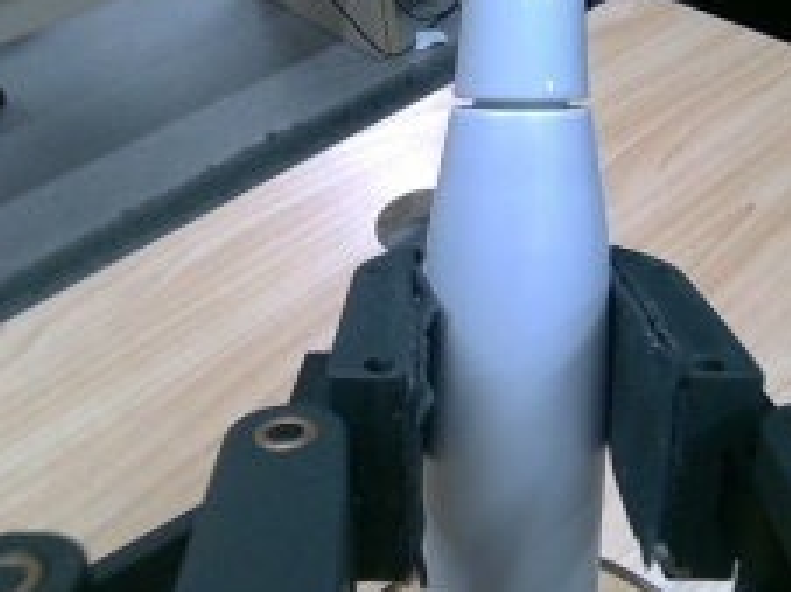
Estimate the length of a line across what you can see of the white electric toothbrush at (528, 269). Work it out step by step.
Real size ≈ 2.2 cm
Edge pixels: (428, 268), (606, 271)
Size in the image = sqrt((606 - 428)^2 + (271 - 268)^2) = 178 px
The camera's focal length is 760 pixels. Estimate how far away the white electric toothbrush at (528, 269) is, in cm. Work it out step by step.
Depth = focal length * real size / size in the image = 760 * 2.2 / 178 = 9.4 cm
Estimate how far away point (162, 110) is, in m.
1.538
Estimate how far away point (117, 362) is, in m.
0.314
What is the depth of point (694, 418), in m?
0.075
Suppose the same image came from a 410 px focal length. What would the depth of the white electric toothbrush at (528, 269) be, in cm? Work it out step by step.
Depth = focal length * real size / size in the image = 410 * 2.2 / 178 = 5.1 cm
